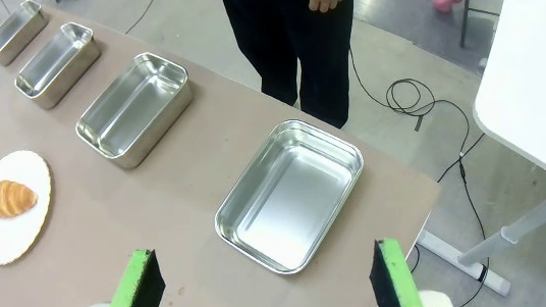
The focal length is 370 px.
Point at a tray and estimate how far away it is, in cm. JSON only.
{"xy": [282, 205], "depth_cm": 49.4}
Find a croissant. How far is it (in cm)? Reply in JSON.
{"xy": [8, 200], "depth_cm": 53.8}
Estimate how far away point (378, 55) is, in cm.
169.6
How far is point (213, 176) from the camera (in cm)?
52.7
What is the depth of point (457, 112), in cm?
148.8
